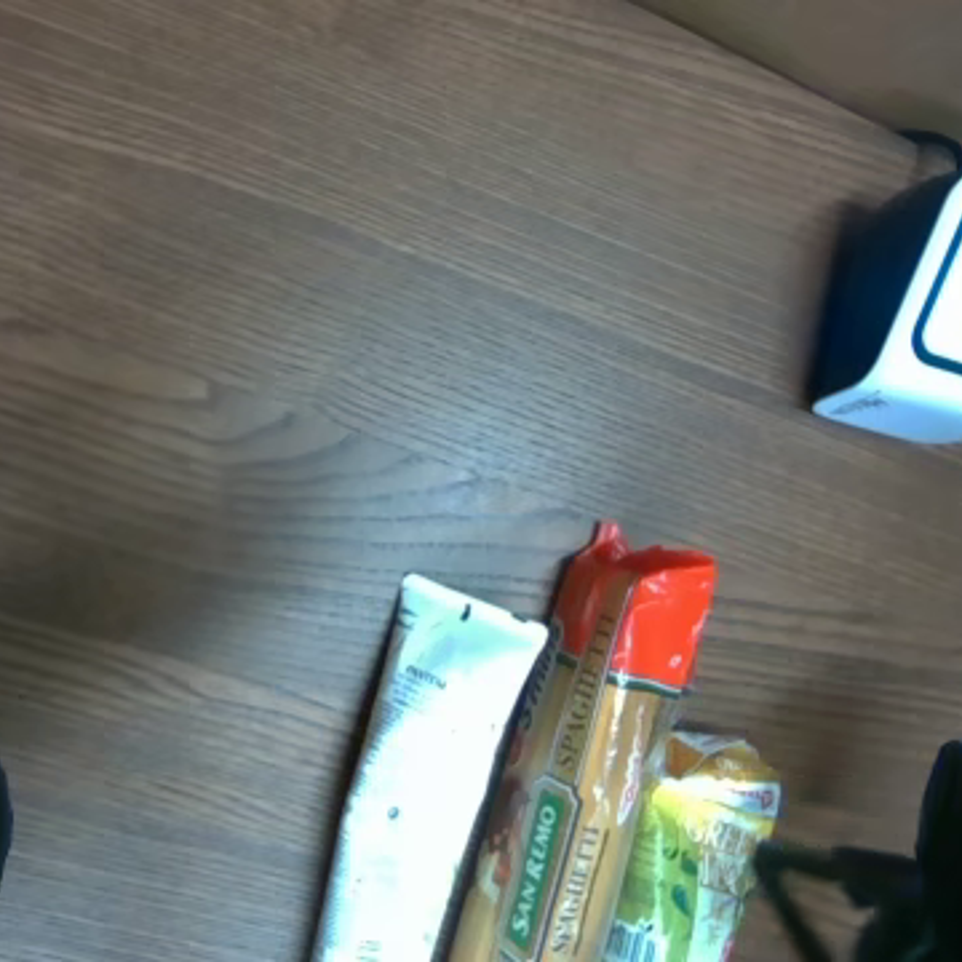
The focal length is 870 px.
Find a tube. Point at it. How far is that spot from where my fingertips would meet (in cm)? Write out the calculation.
Where the fingertips would meet: at (442, 791), depth ≈ 9.5 cm
Tube: at (460, 645), depth ≈ 38.0 cm
Forward = object depth - fingertip depth = 38.0 - 9.5 = 28.5 cm
Right of the fingertips ≈ 0.5 cm
Down from the fingertips ≈ 3.7 cm
Total distance = sqrt(forward^2 + right^2 + down^2) = sqrt(28.5^2 + 0.5^2 + 3.7^2) = 28.7 cm
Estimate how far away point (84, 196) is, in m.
0.379
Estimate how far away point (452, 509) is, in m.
0.416
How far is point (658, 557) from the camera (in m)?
0.388
